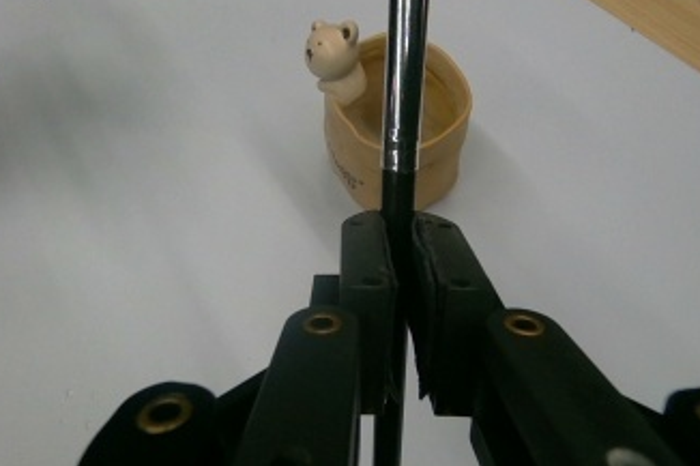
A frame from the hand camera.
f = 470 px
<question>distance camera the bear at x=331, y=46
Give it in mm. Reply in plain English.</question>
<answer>214 millimeters.</answer>
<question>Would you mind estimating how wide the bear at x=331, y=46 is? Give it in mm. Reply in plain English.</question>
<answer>Best guess: 24 millimeters.</answer>
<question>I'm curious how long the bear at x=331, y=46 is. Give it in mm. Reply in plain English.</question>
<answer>Probably 37 millimeters.</answer>
